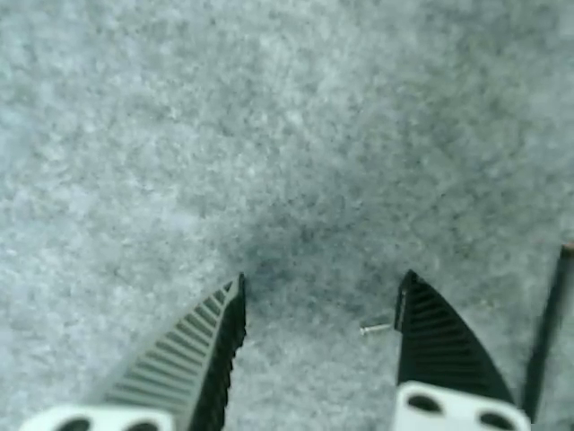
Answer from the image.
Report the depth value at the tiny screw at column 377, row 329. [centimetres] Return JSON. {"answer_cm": 12.7}
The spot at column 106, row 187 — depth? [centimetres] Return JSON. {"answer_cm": 10.5}
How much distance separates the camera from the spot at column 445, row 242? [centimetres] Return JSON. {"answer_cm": 11.9}
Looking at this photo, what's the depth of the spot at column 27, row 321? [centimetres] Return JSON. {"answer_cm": 11.5}
